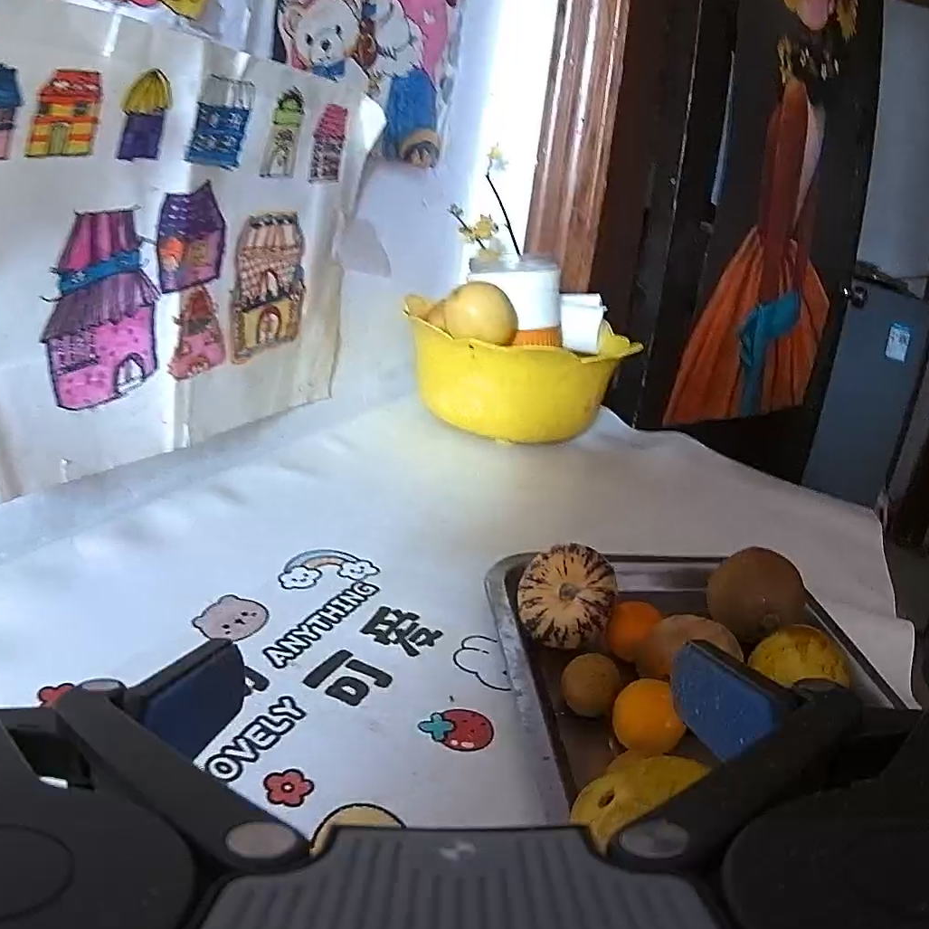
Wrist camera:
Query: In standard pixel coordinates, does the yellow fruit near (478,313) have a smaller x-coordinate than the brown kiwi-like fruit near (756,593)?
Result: Yes
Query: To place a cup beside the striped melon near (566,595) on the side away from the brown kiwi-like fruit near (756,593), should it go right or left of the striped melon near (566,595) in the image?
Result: Left
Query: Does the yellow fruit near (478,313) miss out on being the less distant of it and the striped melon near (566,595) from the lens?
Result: Yes
